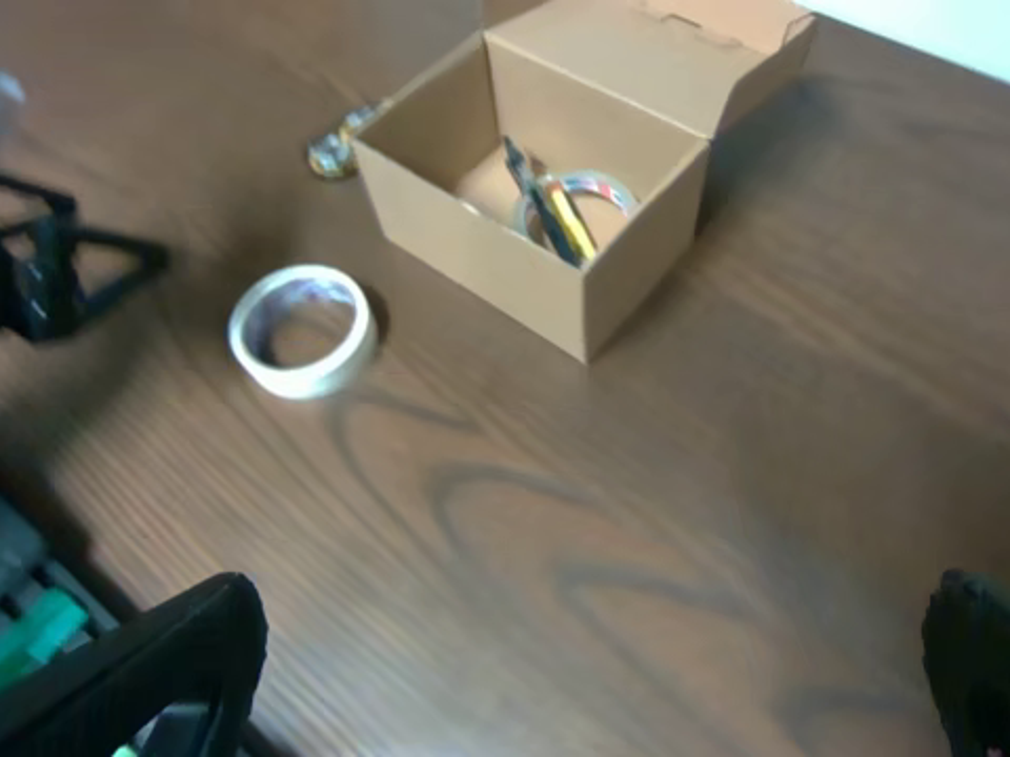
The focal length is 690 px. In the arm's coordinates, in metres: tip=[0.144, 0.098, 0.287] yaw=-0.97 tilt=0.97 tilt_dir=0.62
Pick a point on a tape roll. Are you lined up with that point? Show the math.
Tape roll: at (301, 284)
Spot straight below the gripper: (604, 744)
Gap right in the picture ~ -0.214 m
Gap up in the picture ~ 0.285 m
Picture right, in the arm's axes = (cos(yaw), sin(yaw)) = (cos(-0.97), sin(-0.97)) = (0.565, -0.825)
Picture up, in the arm's axes = (-sin(yaw), cos(yaw)) = (0.825, 0.565)
Move = gap right * picture right + gap up * picture up = -0.214 * (0.565, -0.825) + 0.285 * (0.825, 0.565) = (0.114, 0.338) m
New position = tip + move = (0.144, 0.098) + (0.114, 0.338) = (0.258, 0.436) m
Distance to move = sqrt(0.114**2 + 0.338**2) = 0.357 m
Lined up (within 0.02 m)? 0.357 >= 0.02, so no
